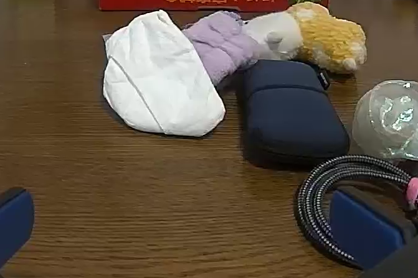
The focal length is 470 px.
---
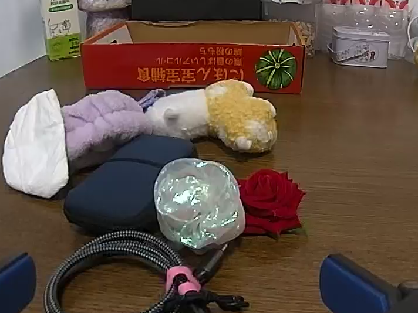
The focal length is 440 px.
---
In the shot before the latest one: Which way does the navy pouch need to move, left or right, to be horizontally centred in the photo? left
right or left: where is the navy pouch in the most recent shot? left
